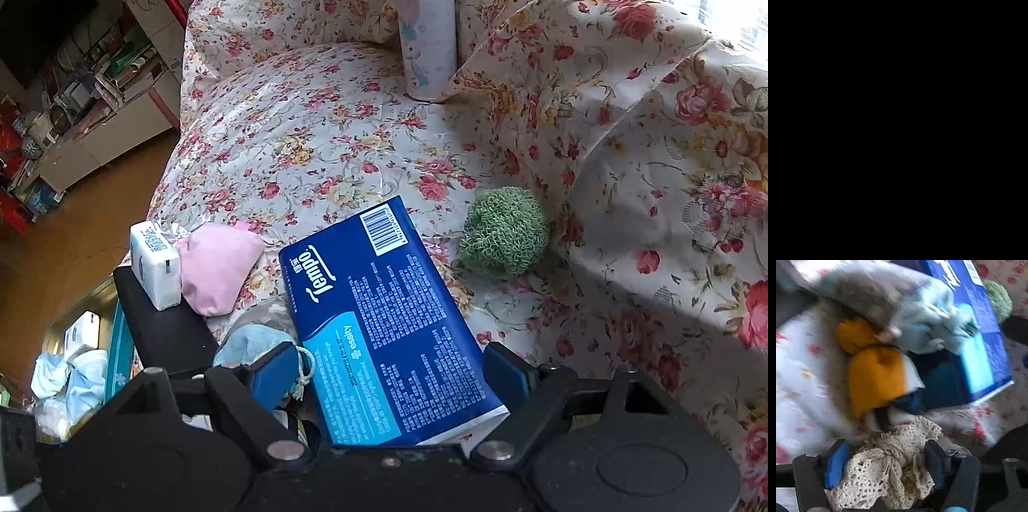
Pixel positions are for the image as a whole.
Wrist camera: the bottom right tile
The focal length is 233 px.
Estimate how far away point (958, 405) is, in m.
0.197
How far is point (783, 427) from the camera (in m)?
0.153
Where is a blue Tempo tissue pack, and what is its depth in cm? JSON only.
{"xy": [988, 349], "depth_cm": 20.9}
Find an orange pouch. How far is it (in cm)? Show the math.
Location: (876, 377)
Endpoints: (867, 320), (885, 406)
Size in pixels = sqrt((885 - 867)^2 + (406 - 320)^2) = 88 px
Actual size: about 6.2 cm
Distance from the camera = focal length * actual size / size in pixels = 233 * 6.2 / 88 = 16.4 cm
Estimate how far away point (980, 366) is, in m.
0.197
